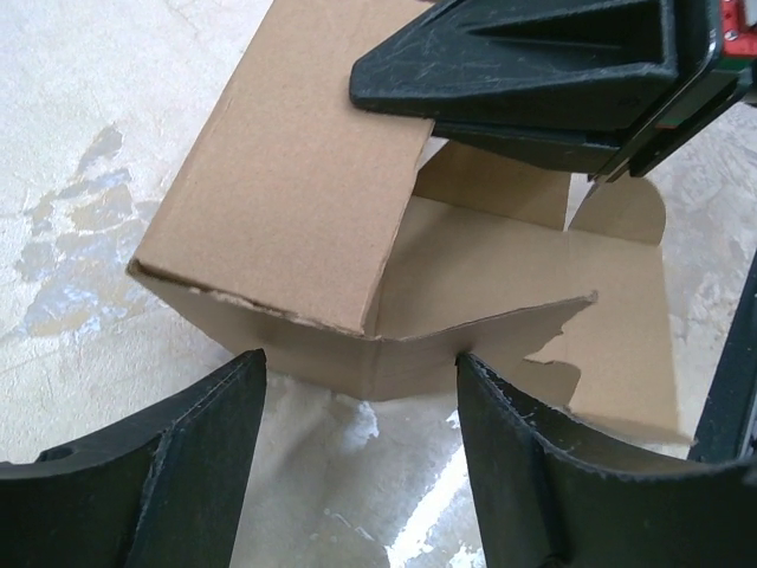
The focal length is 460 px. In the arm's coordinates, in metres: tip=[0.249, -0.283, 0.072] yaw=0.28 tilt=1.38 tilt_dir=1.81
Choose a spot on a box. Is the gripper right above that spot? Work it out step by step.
Box: pixel (301, 239)
Where the gripper would land: (355, 373)
Gap right in the picture ~ -0.024 m
Gap up in the picture ~ 0.015 m
Picture right, in the arm's axes = (cos(yaw), sin(yaw)) = (cos(0.28), sin(0.28)) = (0.961, 0.276)
Picture up, in the arm's axes = (-sin(yaw), cos(yaw)) = (-0.276, 0.961)
Move = gap right * picture right + gap up * picture up = -0.024 * (0.961, 0.276) + 0.015 * (-0.276, 0.961) = (-0.027, 0.008) m
Goal = tip + move = (0.249, -0.283) + (-0.027, 0.008) = (0.222, -0.275) m
Length of the move = sqrt((-0.027)**2 + 0.008**2) = 0.028 m
Lined up (within 0.02 m)? 0.028 >= 0.02, so no
